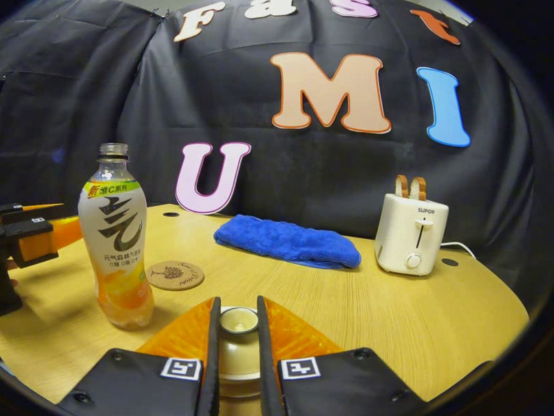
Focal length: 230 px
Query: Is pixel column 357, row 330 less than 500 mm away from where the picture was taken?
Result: Yes.
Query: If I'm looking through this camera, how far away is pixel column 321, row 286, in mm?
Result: 343 mm or so.
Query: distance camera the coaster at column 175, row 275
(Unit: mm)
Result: I'd say 307 mm.
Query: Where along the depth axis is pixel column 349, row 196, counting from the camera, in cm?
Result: About 66.6 cm.
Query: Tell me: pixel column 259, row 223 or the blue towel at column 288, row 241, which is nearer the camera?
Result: That would be the blue towel at column 288, row 241.
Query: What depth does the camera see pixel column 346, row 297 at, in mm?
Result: Estimated at 306 mm.
